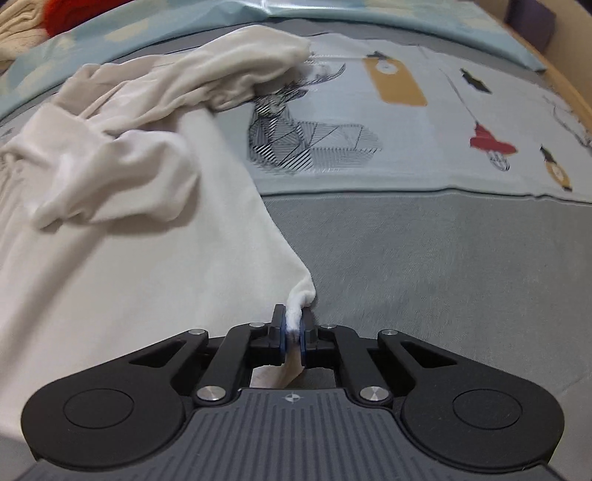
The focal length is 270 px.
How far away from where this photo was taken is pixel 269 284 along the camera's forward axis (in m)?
0.15

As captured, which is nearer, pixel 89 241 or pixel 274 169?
pixel 89 241

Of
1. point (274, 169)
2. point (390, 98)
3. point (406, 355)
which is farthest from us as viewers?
point (390, 98)

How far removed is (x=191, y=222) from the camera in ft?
0.57

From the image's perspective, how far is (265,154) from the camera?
0.726 ft

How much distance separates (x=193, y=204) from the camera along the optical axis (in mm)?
181

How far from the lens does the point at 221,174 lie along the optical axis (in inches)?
7.82

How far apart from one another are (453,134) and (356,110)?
109 mm

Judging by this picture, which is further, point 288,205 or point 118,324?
point 288,205

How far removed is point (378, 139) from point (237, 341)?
21.9 cm

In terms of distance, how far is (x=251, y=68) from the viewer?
24.2 cm

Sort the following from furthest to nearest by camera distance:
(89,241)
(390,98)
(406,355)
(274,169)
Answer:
1. (390,98)
2. (274,169)
3. (89,241)
4. (406,355)

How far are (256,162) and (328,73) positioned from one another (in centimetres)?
17.2

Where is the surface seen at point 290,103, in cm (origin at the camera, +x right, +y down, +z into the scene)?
(-0.2, -14.5, 25.4)

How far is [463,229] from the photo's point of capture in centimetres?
19.2

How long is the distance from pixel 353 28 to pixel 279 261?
45.7 centimetres

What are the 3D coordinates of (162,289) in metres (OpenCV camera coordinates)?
(-0.080, 0.025, 0.156)

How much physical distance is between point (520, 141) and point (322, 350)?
0.37 meters

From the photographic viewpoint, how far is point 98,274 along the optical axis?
6.27 inches

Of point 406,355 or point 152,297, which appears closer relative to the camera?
point 406,355

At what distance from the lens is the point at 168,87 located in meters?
0.23

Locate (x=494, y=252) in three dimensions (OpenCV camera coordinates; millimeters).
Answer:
(165, 3, 183)

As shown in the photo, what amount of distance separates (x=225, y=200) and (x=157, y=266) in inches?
2.48
